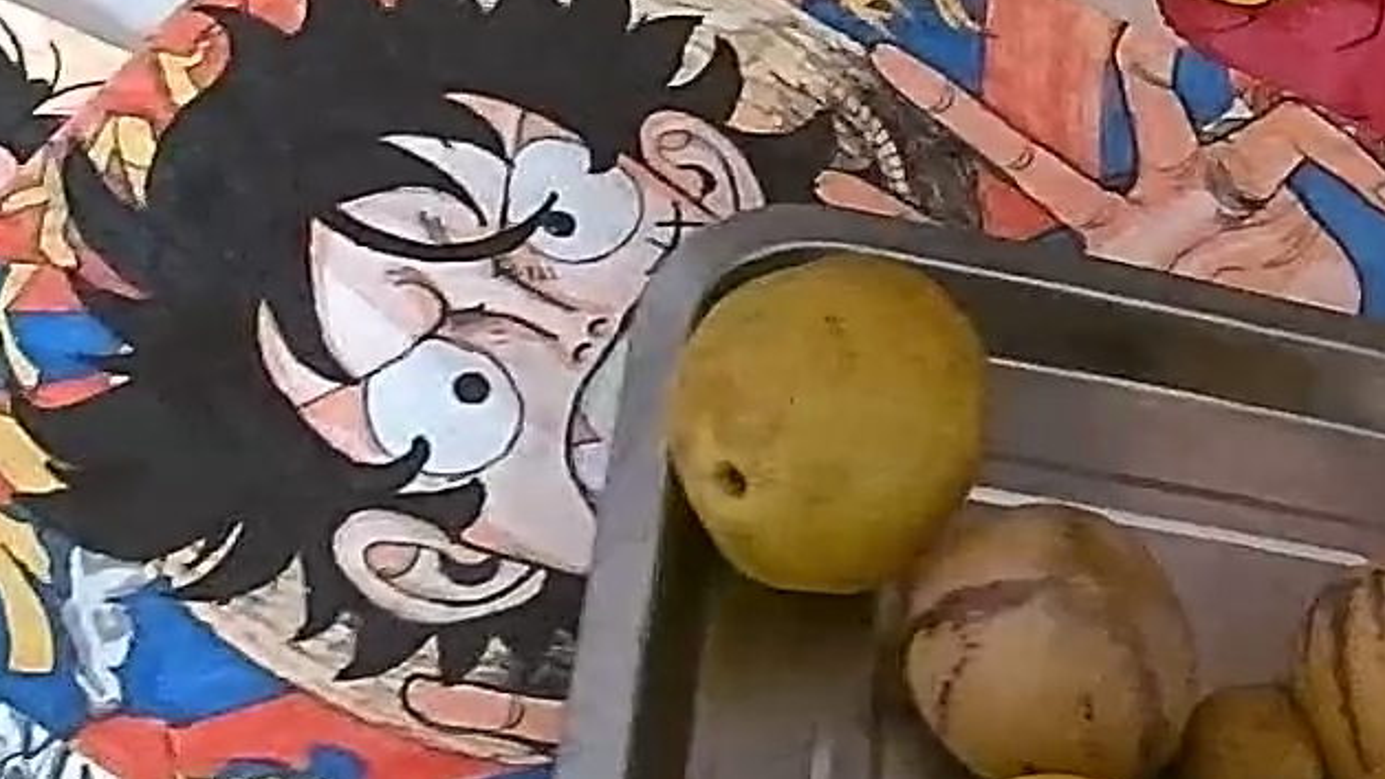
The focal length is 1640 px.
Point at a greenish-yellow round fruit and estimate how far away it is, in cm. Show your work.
Position in the image: (826, 425)
Opposite edges: (816, 591), (837, 253)
Size in pixels = √((837 − 816)² + (591 − 253)²) = 339 px
Actual size ≈ 5.5 cm
Depth = focal length × actual size / size in pixels = 1640 × 5.5 / 339 = 26.6 cm
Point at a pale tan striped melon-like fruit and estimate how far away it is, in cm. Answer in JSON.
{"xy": [1047, 645], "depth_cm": 24.7}
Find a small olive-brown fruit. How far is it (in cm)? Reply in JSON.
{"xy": [1249, 766], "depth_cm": 25.8}
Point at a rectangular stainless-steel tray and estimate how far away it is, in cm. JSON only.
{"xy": [1080, 359], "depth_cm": 32.0}
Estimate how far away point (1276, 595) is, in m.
0.298
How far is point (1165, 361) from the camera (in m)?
0.318
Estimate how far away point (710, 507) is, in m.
0.260
